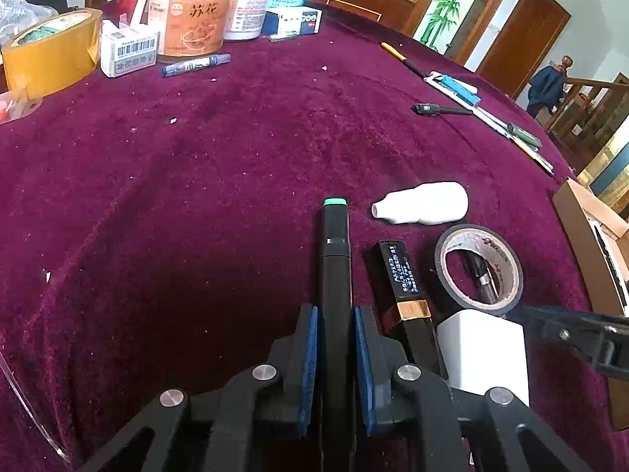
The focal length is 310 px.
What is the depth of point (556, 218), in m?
0.293
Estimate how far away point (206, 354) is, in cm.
10.3
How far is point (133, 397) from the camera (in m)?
0.082
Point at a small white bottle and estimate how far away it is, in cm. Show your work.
Location: (437, 203)
Endpoints: (418, 186), (421, 223)
Apparent span = sqrt((421 - 418)^2 + (223 - 186)^2) = 37 px
Physical span ≈ 2.3 cm
Depth = focal length * physical span / apparent span = 310 * 2.3 / 37 = 19.3 cm
